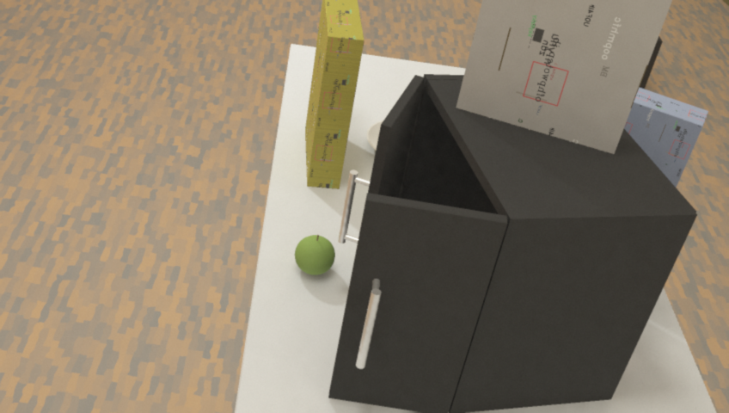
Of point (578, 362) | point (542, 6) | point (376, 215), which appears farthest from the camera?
point (578, 362)

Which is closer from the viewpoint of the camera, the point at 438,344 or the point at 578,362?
the point at 438,344

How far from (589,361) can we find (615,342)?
43 millimetres

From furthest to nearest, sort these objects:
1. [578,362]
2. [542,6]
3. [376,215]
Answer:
[578,362], [542,6], [376,215]

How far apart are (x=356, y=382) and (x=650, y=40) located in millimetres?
545

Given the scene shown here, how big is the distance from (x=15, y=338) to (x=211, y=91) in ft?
4.892

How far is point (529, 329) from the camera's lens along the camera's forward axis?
107.5cm

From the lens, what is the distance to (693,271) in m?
3.044

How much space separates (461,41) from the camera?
4308mm

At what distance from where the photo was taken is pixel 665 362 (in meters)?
1.284

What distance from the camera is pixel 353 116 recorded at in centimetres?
172.5

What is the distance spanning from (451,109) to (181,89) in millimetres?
2540

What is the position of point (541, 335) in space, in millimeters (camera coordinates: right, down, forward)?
(219, 160, 1087)

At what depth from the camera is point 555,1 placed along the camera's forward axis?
3.377 ft

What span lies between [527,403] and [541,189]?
12.60 inches

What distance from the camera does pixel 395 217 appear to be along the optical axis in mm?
954

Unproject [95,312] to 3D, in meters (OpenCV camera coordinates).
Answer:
(-0.749, 0.296, 2.442)

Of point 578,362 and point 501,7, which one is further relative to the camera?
point 578,362

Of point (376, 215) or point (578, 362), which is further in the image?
point (578, 362)

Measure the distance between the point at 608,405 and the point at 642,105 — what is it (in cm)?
42.8

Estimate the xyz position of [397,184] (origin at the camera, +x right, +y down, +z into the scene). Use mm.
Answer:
(48, -32, 1268)

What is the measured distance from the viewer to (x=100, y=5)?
4.011 meters

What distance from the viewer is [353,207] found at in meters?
1.477
